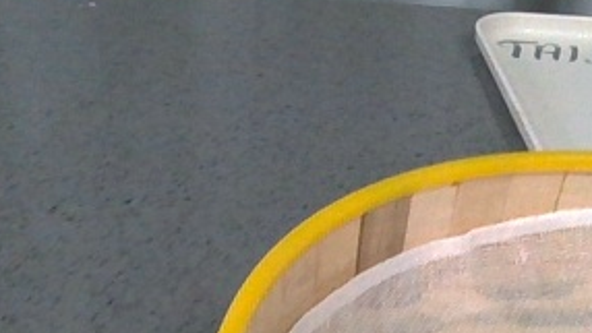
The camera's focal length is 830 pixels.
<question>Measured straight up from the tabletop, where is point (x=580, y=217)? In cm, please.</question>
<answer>4.6</answer>
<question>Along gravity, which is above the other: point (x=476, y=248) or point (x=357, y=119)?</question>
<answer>point (x=476, y=248)</answer>
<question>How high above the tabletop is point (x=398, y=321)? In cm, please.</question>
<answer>3.1</answer>
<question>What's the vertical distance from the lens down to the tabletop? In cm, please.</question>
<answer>17.1</answer>
